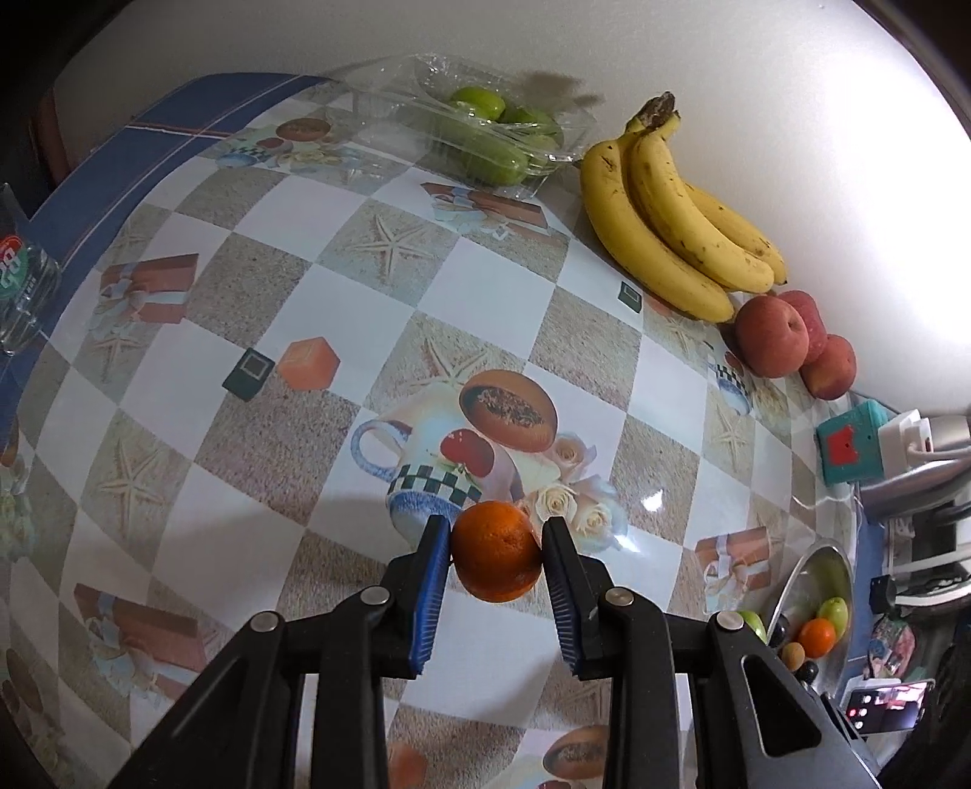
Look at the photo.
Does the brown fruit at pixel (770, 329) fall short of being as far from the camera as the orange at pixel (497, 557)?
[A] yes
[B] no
[B]

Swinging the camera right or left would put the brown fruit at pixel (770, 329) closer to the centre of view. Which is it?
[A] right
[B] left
[A]

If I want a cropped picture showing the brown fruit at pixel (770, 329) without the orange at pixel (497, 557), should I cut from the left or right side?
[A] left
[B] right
[A]

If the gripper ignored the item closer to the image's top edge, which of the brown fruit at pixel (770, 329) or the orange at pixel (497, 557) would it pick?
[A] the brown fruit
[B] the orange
[B]

